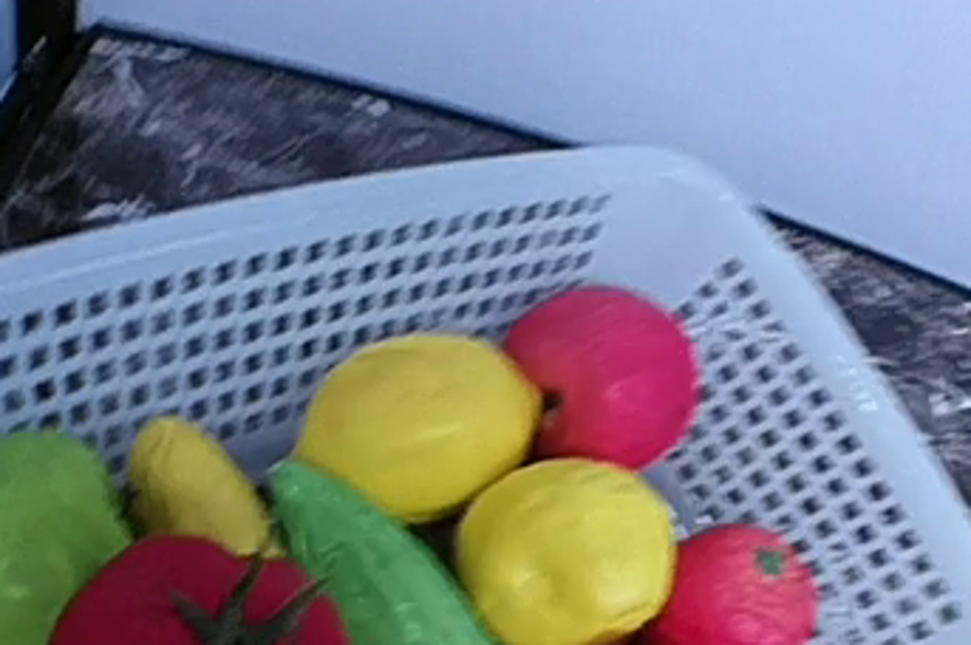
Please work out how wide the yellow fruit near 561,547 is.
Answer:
7 cm.
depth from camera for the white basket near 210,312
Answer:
29 cm.
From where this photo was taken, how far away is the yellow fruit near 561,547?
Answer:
31 cm.
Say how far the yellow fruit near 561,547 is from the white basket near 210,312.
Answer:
14 cm.
